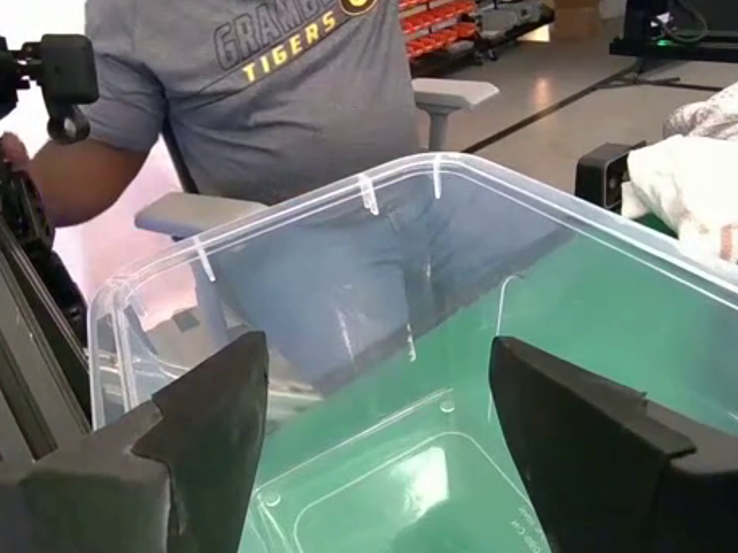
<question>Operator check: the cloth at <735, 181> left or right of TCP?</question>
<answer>right</answer>
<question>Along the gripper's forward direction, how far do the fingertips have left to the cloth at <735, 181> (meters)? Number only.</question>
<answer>0.234</answer>
